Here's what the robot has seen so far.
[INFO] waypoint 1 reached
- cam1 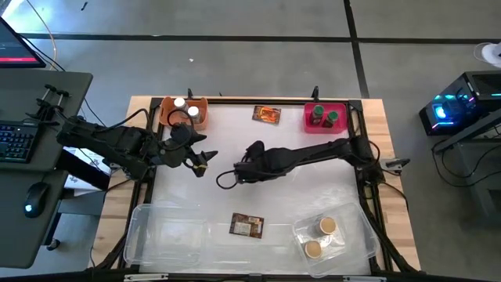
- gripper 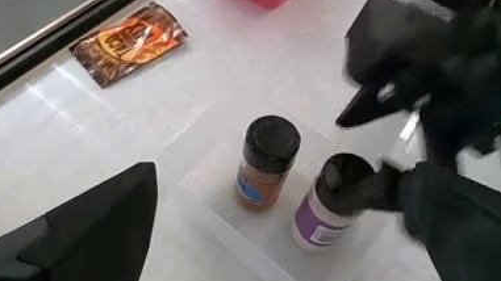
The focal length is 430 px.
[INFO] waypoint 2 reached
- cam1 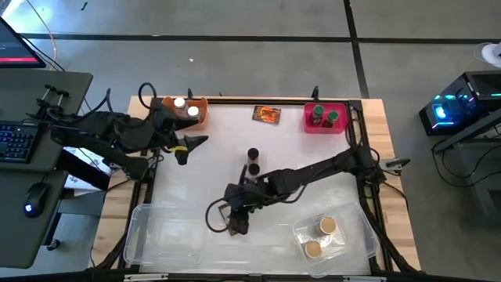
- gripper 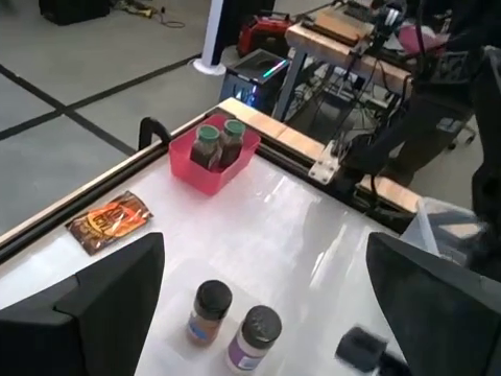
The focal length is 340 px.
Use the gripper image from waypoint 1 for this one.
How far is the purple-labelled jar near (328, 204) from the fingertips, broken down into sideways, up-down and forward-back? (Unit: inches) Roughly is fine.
right 2in, then down 5in, then forward 7in
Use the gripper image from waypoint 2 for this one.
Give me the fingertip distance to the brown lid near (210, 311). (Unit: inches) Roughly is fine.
13in
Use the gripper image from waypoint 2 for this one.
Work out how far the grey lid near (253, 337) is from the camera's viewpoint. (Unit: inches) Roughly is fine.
15in
